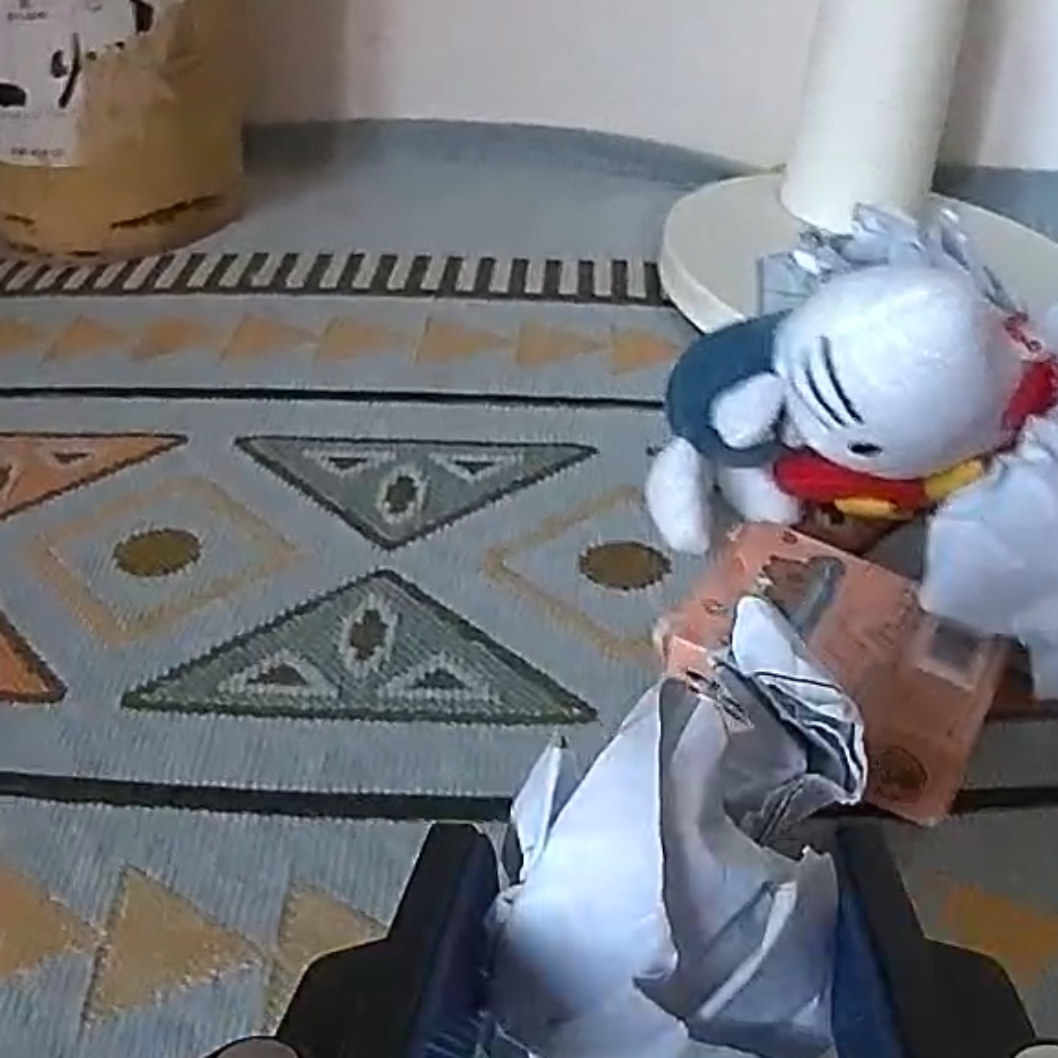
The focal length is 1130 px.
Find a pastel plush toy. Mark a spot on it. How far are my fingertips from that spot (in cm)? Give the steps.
Where the fingertips would meet: pixel (643, 861), depth ≈ 13.1 cm
Pastel plush toy: pixel (866, 398), depth ≈ 19.9 cm
Forward = object depth - fingertip depth = 19.9 - 13.1 = 6.8 cm
Right of the fingertips ≈ 4.0 cm
Down from the fingertips ≈ -6.5 cm
Distance = sqrt(forward^2 + right^2 + down^2) = sqrt(6.8^2 + 4.0^2 + (-6.5)^2) = 10.2 cm
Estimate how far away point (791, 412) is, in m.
0.215
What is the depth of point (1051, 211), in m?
0.422
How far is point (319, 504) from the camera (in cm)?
24.2
